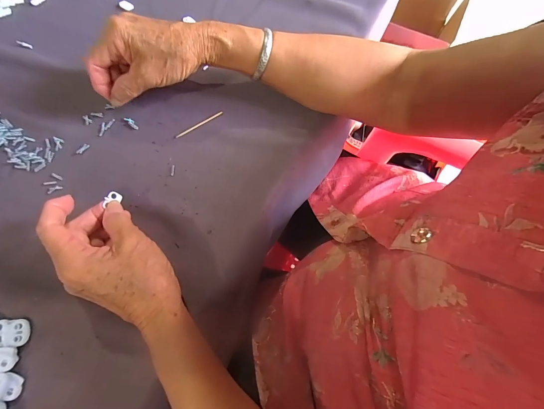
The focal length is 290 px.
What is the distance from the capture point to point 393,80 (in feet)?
0.96

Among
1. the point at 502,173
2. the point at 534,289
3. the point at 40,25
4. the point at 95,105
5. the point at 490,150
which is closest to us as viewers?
the point at 534,289

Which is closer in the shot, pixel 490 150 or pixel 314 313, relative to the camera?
pixel 490 150

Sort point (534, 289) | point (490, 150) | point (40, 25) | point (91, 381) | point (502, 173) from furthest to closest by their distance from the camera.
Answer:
point (40, 25) > point (91, 381) > point (490, 150) > point (502, 173) > point (534, 289)

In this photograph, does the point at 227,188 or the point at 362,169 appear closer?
the point at 227,188

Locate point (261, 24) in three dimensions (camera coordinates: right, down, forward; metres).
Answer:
(-0.015, -0.248, 0.398)

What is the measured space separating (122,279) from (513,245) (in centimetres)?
26.1

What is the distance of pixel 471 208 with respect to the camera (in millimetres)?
177

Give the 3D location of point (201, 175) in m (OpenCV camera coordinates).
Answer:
(-0.077, -0.031, 0.317)

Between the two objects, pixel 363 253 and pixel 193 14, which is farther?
pixel 193 14

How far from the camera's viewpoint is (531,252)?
16.3 cm

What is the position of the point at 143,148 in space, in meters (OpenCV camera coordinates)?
(-0.146, -0.064, 0.328)

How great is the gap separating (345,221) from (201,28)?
0.25m

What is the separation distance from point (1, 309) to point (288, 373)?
28.2 centimetres

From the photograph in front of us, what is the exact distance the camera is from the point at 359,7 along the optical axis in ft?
1.30

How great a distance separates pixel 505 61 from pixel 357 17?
0.21 meters

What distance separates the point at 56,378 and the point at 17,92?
1.044ft

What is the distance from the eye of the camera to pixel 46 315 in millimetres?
265

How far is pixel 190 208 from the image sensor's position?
0.993ft

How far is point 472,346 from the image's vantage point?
14.4 cm

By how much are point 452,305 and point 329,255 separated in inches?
5.88

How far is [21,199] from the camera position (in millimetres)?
303

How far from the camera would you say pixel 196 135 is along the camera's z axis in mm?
330
